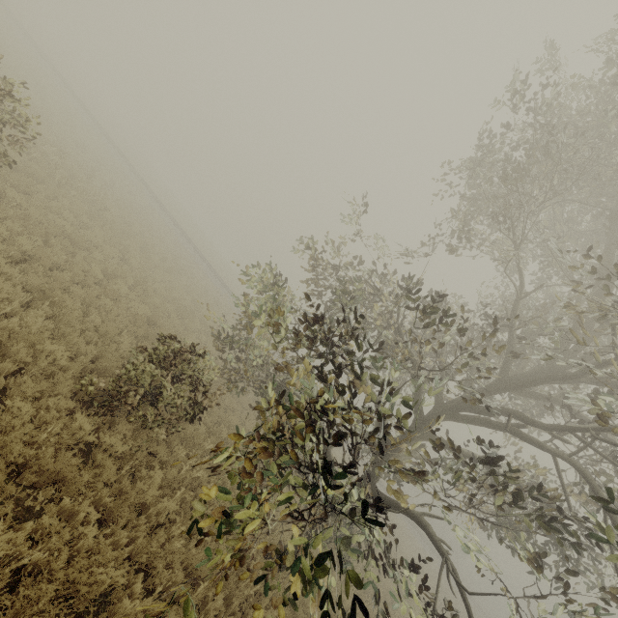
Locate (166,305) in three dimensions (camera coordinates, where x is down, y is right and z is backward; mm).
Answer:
(-163, -6849, -14859)

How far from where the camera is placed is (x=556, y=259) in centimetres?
973

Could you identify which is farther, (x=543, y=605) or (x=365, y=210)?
(x=365, y=210)

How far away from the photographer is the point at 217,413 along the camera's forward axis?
11836mm

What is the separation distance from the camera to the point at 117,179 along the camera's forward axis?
23.0 meters

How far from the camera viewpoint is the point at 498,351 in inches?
208

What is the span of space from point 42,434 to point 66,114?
27525 millimetres

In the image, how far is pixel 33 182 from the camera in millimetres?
11523

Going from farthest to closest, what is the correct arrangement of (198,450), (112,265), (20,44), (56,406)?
(20,44)
(112,265)
(198,450)
(56,406)

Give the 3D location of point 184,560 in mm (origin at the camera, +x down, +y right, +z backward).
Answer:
(5129, -2530, -6301)

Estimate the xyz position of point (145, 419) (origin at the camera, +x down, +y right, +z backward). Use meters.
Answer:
(2.63, -3.90, -7.36)

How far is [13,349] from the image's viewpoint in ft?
19.6

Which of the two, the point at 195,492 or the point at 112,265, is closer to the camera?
the point at 195,492

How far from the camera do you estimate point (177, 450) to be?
8133mm

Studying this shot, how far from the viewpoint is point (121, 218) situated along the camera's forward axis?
57.8 ft

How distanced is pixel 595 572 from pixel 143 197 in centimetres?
3436

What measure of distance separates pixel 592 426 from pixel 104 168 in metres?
28.5

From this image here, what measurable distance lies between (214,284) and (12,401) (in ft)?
82.7

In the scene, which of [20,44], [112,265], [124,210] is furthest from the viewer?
[20,44]

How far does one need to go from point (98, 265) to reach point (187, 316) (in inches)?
211

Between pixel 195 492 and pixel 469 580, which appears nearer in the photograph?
pixel 195 492
